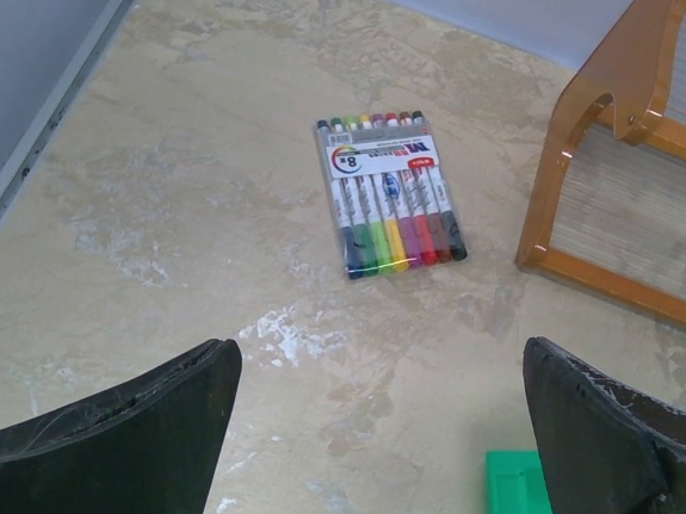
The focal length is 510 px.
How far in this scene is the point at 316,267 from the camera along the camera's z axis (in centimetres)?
40.8

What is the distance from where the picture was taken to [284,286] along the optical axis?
402mm

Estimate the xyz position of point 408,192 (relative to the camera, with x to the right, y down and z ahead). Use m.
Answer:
(0.055, -0.053, 0.424)

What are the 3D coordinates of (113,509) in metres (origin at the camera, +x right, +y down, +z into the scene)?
(-0.037, 0.042, 0.089)

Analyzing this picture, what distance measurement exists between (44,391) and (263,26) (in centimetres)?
34.4

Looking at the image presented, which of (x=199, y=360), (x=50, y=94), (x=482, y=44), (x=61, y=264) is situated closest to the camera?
(x=199, y=360)

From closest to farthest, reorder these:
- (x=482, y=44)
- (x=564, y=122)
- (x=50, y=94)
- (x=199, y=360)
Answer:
(x=199, y=360) < (x=564, y=122) < (x=50, y=94) < (x=482, y=44)

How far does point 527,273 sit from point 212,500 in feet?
0.963

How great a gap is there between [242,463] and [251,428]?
0.023 meters

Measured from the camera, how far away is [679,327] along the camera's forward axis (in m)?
0.417

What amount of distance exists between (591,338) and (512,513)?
0.164m

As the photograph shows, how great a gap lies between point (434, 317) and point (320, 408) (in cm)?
11.2

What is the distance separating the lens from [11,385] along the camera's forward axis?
1.201 feet

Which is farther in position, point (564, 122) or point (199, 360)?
point (564, 122)

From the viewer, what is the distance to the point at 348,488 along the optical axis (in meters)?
0.359

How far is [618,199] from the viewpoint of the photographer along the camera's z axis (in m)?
0.453

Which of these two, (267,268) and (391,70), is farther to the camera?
(391,70)

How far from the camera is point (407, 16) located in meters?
0.500

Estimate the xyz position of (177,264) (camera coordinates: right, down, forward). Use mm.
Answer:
(-122, 5, 401)

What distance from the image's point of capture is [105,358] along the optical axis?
376 mm

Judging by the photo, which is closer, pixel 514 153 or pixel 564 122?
pixel 564 122

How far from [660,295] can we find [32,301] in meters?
0.483

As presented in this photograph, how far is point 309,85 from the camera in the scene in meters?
0.463
